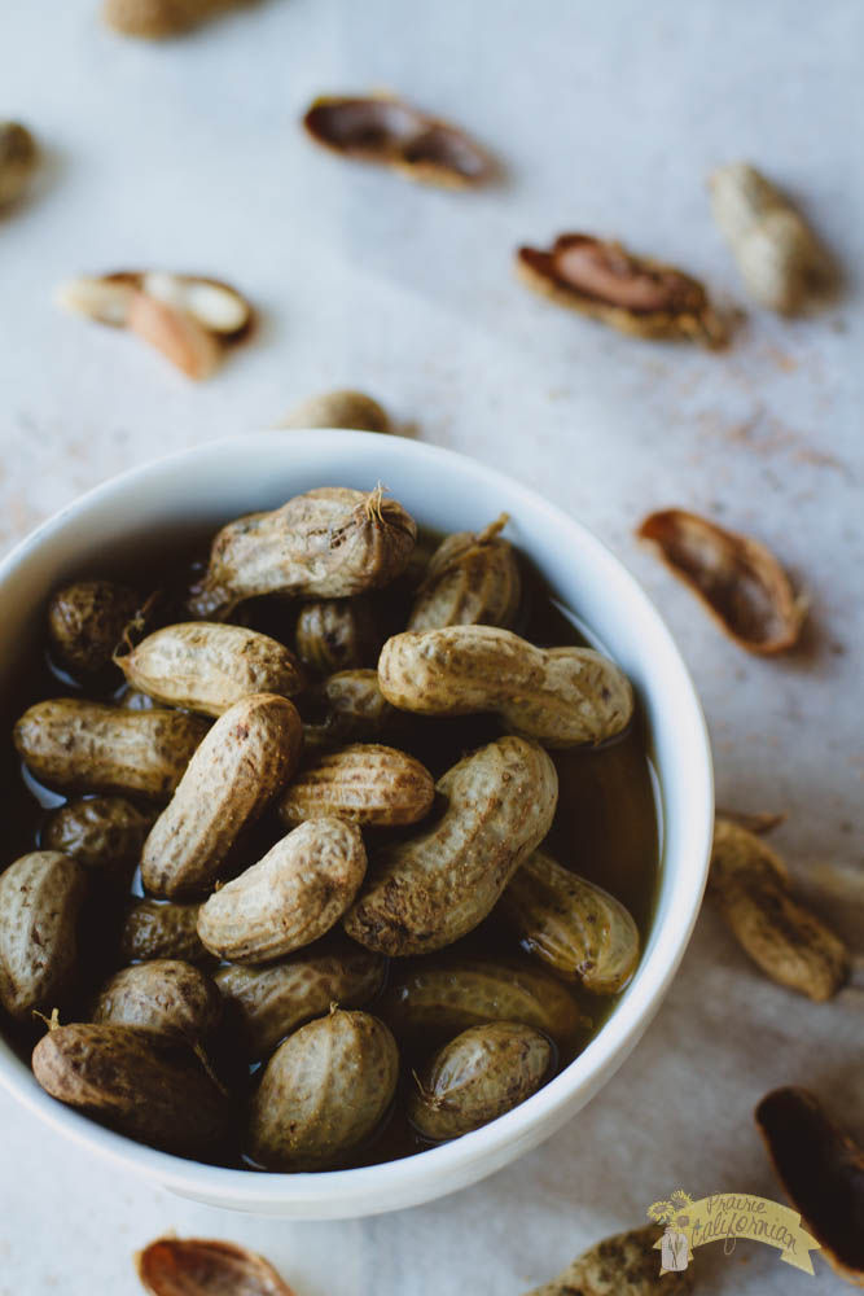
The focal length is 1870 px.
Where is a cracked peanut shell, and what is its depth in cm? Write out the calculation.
Position in the image: (622, 288)
Endpoints: (518, 252), (723, 327)
Size in the image = √((723 − 518)² + (327 − 252)²) = 218 px
True size ≈ 4.4 cm
Distance from the camera = focal length × true size / size in the image = 1870 × 4.4 / 218 = 37.7 cm
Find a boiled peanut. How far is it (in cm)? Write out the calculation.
Position in the image: (508, 683)
Endpoints: (378, 660), (632, 706)
Size in the image = √((632 − 378)² + (706 − 660)²) = 258 px
True size ≈ 3.8 cm
Distance from the camera = focal length × true size / size in the image = 1870 × 3.8 / 258 = 27.5 cm
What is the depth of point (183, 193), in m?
0.394
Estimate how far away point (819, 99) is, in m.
0.402
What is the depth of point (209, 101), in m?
0.402
